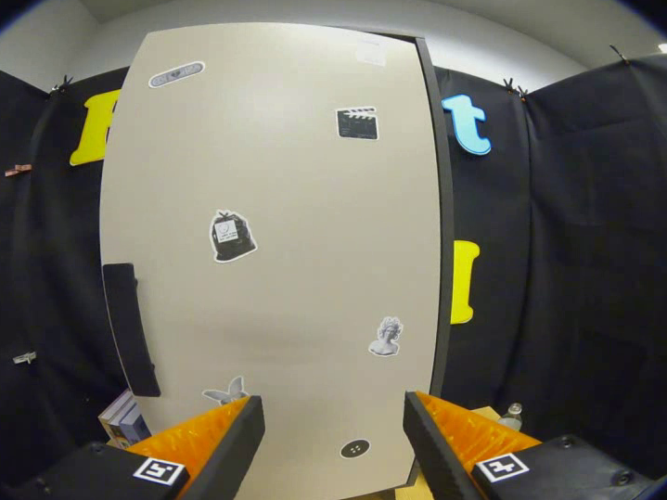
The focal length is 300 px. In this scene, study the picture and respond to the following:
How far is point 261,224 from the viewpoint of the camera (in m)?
0.277

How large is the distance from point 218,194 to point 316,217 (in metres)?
0.098

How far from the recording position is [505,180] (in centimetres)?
98.3

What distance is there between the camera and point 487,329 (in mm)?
973

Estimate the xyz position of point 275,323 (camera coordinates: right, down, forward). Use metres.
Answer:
(-0.057, 0.081, 0.283)

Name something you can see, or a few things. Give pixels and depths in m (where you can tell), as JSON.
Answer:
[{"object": "small bottle", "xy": [512, 414], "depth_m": 0.482}, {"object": "dark vertical handle", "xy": [131, 328]}, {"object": "tall beige shoe cabinet", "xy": [276, 250], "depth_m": 0.283}]

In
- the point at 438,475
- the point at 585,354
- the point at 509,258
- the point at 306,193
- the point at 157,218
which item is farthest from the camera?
the point at 509,258

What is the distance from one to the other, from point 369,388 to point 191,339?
0.688 ft

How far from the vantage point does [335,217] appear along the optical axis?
0.989ft

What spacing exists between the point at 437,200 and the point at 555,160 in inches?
37.90

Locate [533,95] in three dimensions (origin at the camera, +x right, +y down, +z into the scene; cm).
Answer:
(85.6, -79.3, 93.5)

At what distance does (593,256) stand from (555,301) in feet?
0.801

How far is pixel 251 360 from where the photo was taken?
0.276m

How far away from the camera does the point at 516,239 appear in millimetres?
993

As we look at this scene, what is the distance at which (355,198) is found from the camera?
30.8cm

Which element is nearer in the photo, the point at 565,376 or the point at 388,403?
the point at 388,403

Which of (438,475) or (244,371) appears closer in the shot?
(438,475)

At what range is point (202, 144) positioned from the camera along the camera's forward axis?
0.836 ft
